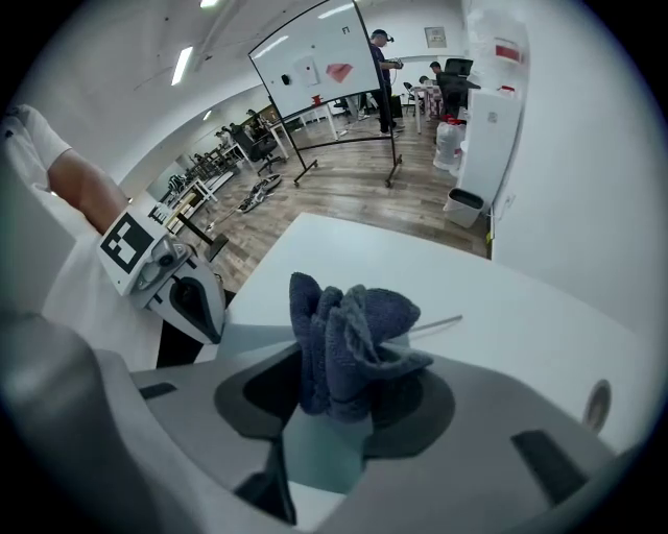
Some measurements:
Prompt: Based on this photo, what's the distance between point (331,180) and point (387,349), in mm?
Response: 1892

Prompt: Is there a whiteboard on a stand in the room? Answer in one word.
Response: Yes

Prompt: Point (408,127) to the point seen at (350,350), how far, in mm?
Response: 3256

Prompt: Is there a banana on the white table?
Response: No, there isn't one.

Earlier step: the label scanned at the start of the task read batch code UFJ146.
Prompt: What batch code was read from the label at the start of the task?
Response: UFJ146

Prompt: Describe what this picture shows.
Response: A gripper holds a bunched-up dark blue cloth over a white table, with a whiteboard, people and desks in the room behind.

